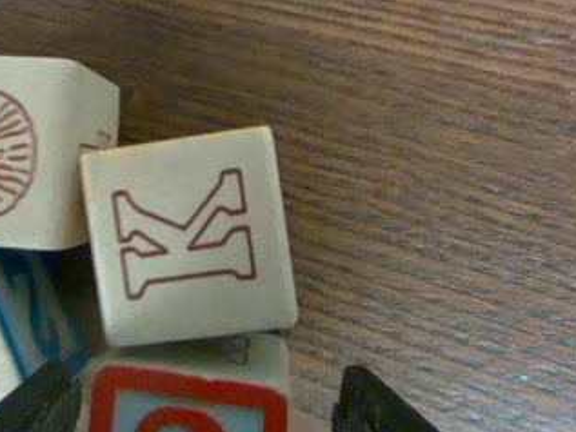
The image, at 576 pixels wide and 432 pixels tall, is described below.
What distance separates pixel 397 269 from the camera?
122 mm

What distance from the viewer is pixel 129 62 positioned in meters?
0.12

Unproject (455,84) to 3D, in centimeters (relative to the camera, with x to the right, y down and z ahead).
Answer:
(3.2, -2.6, 12.1)

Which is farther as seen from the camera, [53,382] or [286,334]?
[286,334]

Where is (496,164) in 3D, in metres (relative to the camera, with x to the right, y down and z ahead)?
(0.040, -0.010, 0.122)

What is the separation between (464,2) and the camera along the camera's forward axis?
12.0 centimetres

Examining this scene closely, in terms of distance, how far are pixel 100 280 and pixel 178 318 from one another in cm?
1.4

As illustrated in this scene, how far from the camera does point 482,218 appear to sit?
0.401 feet

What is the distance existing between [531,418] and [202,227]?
0.08m

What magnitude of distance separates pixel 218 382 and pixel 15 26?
8.6 centimetres

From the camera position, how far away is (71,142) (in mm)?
90

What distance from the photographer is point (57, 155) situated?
3.48 inches

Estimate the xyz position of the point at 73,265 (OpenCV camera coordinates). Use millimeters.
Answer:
(-44, 10, 117)

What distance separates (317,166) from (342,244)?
0.02 meters

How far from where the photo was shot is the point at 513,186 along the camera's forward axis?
0.12 metres

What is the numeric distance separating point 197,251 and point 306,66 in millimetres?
50

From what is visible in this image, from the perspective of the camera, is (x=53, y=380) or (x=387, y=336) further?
(x=387, y=336)

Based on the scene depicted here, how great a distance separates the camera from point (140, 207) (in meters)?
0.09

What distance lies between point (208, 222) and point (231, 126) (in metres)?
0.04

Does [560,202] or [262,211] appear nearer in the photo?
[262,211]

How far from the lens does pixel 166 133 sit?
4.70 inches
